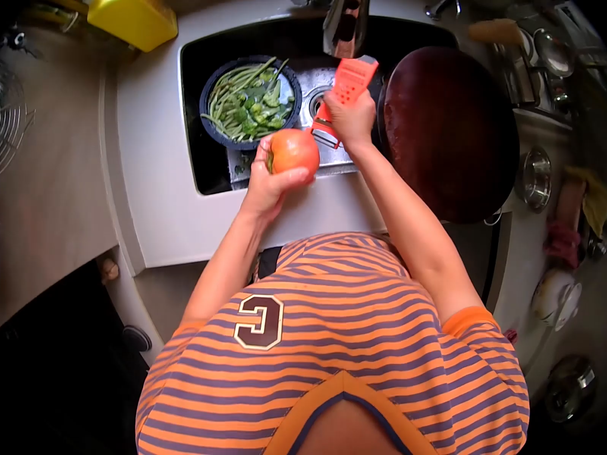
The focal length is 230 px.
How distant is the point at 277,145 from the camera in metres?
0.29

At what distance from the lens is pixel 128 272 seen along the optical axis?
39.6cm

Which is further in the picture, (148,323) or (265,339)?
(148,323)

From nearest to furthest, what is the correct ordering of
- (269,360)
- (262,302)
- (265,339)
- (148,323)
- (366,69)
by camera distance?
(269,360) → (265,339) → (262,302) → (366,69) → (148,323)

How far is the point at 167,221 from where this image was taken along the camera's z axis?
0.41 metres

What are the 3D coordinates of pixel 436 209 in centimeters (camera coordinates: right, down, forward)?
(25.0, -3.6, 38.6)

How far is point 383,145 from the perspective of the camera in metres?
0.39

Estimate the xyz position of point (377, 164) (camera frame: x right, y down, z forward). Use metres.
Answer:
(0.104, -0.088, 0.308)

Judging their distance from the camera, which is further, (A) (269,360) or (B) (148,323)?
(B) (148,323)

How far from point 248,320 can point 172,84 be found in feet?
1.48

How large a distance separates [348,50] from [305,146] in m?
0.14

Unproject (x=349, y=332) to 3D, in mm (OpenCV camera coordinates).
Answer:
(43, 96, 196)

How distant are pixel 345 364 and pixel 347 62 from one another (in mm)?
401

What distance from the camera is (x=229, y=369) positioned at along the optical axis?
155mm

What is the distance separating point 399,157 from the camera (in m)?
0.36

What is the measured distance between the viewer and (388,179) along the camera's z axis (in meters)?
0.30

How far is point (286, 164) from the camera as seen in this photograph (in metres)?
0.29

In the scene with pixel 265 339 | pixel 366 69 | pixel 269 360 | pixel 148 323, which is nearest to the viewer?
pixel 269 360

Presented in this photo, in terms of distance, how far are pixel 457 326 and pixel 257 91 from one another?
560mm

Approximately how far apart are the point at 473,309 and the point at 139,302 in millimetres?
600

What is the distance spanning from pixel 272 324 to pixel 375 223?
0.993 feet

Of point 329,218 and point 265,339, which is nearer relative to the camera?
point 265,339

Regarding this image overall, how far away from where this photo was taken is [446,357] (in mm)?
148
